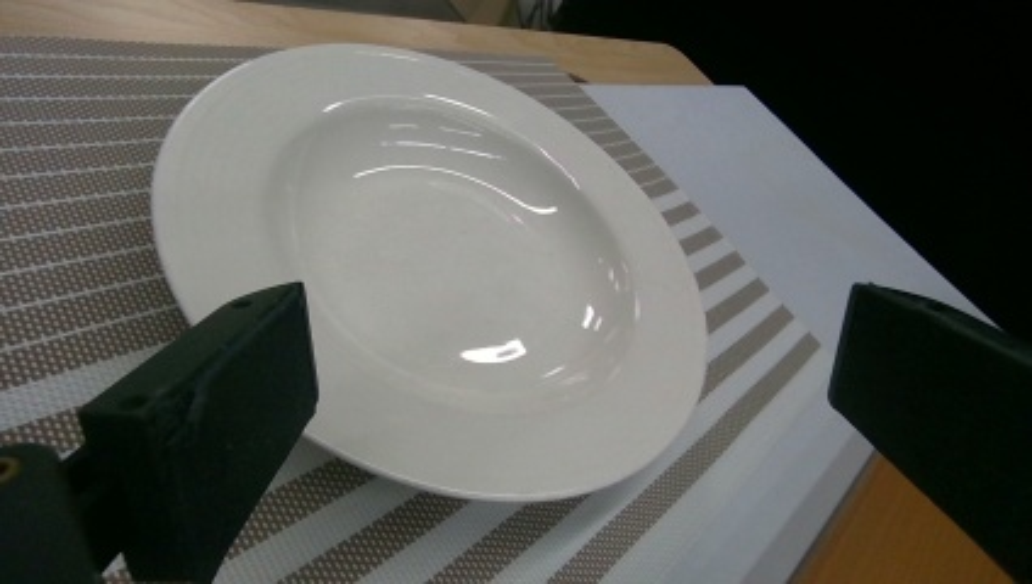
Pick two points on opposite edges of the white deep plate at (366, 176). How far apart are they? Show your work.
Actual span ~ 19.9 cm
Edges: (228, 71), (634, 468)
Span in pixels = sqrt((634 - 228)**2 + (468 - 71)**2) = 568 px
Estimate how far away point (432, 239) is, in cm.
23.0
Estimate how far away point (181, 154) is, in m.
0.164
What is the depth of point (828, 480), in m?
0.260
